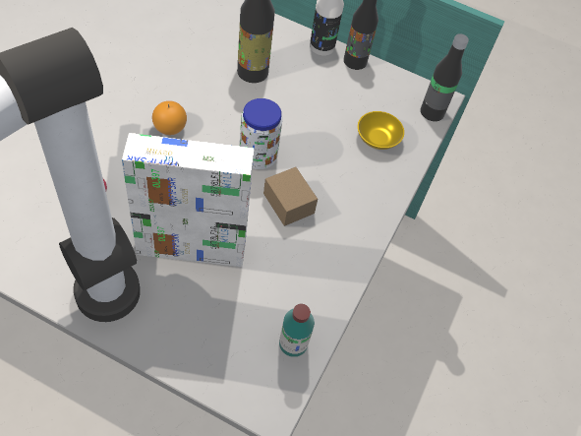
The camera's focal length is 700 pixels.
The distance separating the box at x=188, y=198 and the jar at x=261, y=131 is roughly one foot.
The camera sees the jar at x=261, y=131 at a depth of five feet.
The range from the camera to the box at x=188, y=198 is four feet.
